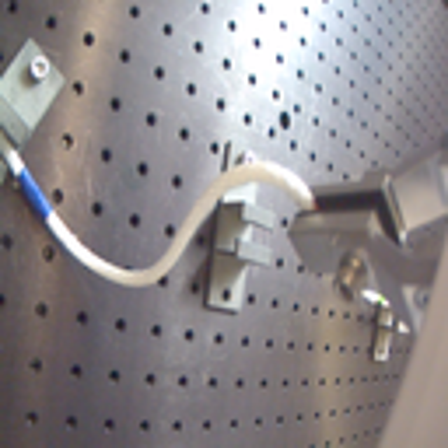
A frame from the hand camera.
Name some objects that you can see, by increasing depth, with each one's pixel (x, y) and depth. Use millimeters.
- metal clamp block: [29, 85]; 164 mm
- metal bolt: [40, 71]; 166 mm
- metal clamp block: [239, 215]; 234 mm
- metal clamp block: [383, 341]; 374 mm

